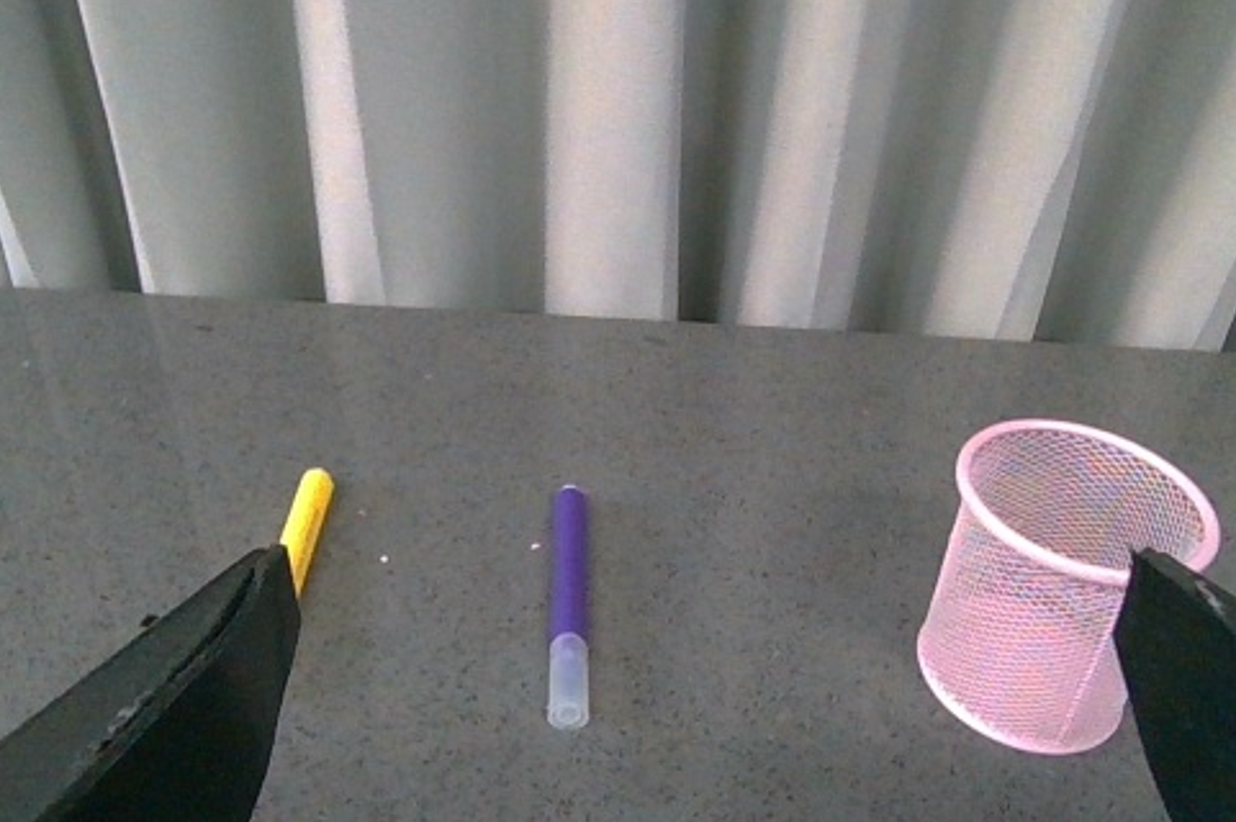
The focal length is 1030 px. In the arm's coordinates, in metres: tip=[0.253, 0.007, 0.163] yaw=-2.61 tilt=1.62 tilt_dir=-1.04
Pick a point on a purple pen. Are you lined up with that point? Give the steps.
Purple pen: pixel (569, 515)
Where the gripper would land if lowered vertically: below the image
Offset right in the image ~ -0.018 m
Offset up in the image ~ 0.317 m
Image right, in the arm's axes = (cos(yaw), sin(yaw)) = (cos(-2.61), sin(-2.61)) = (-0.862, -0.507)
Image up, in the arm's axes = (-sin(yaw), cos(yaw)) = (0.507, -0.862)
Move = offset right * image right + offset up * image up = -0.018 * (-0.862, -0.507) + 0.317 * (0.507, -0.862) = (0.176, -0.264) m
Goal = tip + move = (0.253, 0.007) + (0.176, -0.264) = (0.429, -0.257) m
Distance to move = sqrt(0.176**2 + (-0.264)**2) = 0.317 m
Lined up (within 0.02 m)? 0.317 >= 0.02, so no
